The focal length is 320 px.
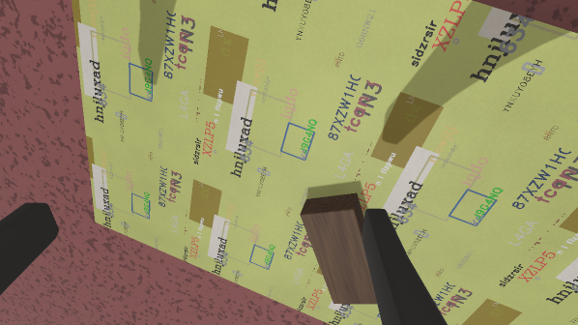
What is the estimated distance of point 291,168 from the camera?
0.414 ft

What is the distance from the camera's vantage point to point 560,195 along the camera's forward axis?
10.2 centimetres

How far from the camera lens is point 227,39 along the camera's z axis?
0.109m

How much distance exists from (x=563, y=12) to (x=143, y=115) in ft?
0.490

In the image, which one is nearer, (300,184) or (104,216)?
(300,184)

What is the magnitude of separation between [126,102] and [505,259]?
159 millimetres

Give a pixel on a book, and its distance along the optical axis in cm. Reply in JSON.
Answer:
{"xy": [360, 118], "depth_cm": 10.9}

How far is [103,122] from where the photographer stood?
0.143 meters

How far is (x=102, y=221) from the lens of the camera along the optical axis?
0.178m

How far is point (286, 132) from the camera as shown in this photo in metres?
0.119

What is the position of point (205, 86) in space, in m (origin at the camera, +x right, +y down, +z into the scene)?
(-0.031, -0.028, 0.120)

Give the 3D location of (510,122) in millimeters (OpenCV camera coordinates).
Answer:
(66, -12, 96)

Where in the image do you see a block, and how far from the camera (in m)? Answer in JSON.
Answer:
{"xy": [339, 247], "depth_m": 0.124}

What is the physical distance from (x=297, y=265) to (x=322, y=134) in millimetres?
68

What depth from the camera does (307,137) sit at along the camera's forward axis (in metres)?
0.118

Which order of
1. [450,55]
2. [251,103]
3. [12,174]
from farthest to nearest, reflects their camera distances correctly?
[12,174] > [251,103] > [450,55]

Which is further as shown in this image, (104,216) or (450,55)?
(104,216)

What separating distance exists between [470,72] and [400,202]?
1.97 inches

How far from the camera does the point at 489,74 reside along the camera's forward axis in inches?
3.61
